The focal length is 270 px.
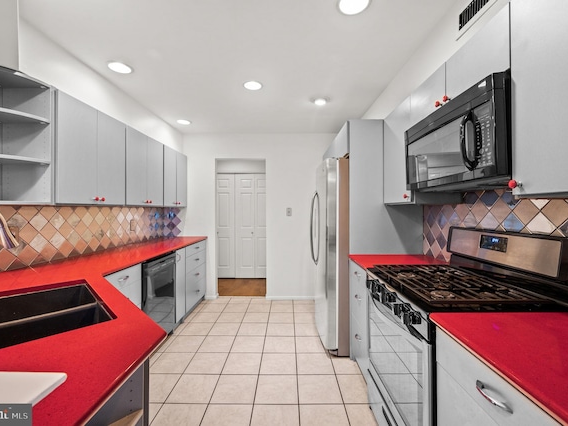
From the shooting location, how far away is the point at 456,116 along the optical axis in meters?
1.30

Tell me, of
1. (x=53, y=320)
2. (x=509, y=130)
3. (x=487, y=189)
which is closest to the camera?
(x=509, y=130)

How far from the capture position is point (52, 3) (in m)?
1.61

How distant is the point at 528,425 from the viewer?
0.65 meters

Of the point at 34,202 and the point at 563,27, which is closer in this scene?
the point at 563,27

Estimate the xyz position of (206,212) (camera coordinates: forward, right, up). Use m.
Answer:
(4.20, -1.21, 0.01)

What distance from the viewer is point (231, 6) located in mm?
1648

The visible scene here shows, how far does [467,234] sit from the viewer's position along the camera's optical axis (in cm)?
172

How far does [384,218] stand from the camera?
7.93 feet

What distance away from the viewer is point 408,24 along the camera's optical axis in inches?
70.8

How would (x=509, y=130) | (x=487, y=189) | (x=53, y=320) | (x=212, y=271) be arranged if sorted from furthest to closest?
(x=212, y=271)
(x=487, y=189)
(x=53, y=320)
(x=509, y=130)

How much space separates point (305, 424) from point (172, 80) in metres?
2.98

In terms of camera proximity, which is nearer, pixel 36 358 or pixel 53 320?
pixel 36 358

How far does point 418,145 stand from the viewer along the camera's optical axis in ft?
5.64

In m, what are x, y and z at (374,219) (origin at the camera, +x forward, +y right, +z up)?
(2.42, 0.81, -0.06)

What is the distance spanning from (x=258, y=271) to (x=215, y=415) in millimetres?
3631

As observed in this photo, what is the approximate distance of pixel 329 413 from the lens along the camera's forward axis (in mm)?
1792

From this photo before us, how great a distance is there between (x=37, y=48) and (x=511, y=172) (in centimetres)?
285

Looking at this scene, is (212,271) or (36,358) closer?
(36,358)

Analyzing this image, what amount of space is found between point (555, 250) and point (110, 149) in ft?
9.79

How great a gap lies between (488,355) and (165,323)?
2753 millimetres

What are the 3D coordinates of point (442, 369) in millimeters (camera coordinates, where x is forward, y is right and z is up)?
(1017, 596, -589)

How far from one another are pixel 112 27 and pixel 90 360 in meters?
2.08
